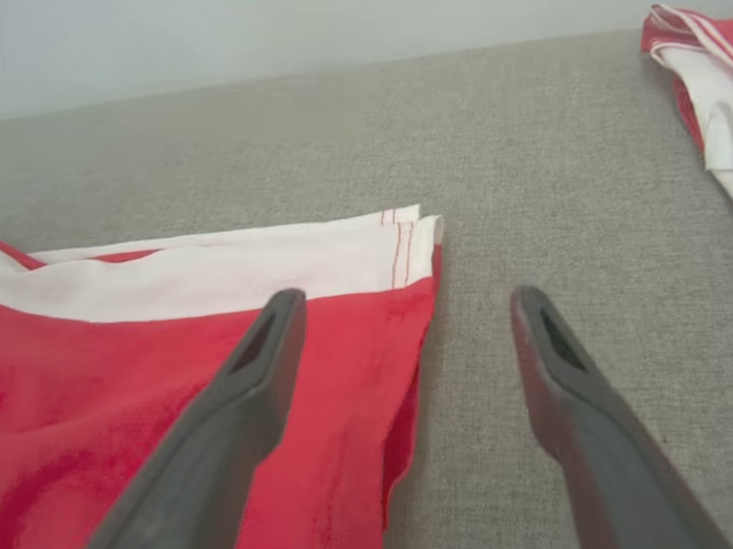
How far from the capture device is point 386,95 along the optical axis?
0.28 metres

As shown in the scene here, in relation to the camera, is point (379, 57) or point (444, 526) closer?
point (444, 526)

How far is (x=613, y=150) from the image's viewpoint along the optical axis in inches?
8.34

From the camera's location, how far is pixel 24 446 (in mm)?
161

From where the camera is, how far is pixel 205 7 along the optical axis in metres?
0.47

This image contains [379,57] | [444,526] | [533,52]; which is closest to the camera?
[444,526]

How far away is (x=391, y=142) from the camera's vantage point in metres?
0.25

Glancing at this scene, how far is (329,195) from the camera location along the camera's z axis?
225mm

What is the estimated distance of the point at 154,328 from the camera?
0.19 metres

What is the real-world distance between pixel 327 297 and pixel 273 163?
99 millimetres

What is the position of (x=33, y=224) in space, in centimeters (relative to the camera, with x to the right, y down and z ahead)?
(-15.2, -2.3, 25.1)

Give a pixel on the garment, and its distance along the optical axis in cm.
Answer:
(70, 396), 17.7 cm

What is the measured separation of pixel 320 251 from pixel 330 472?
0.08 meters

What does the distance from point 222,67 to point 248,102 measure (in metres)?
0.24

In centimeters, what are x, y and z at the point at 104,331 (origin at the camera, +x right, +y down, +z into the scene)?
(-9.0, 2.0, 19.1)

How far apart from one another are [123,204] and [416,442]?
0.581 feet

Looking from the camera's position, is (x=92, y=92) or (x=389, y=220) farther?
(x=92, y=92)

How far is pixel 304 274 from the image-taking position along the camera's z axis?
186mm
